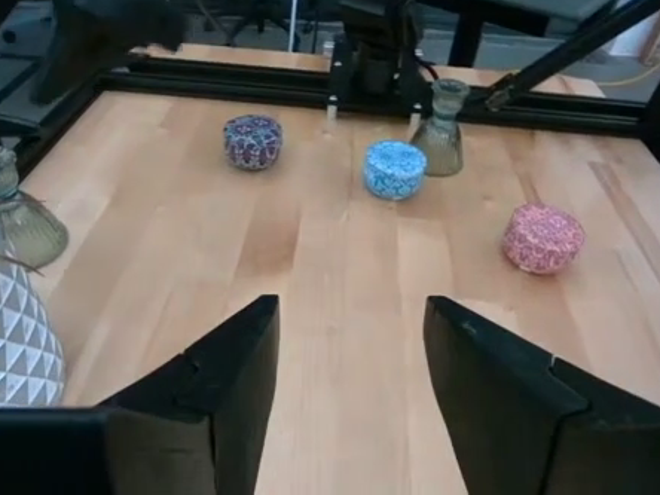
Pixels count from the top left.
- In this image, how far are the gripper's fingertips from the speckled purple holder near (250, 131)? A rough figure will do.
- 43 centimetres
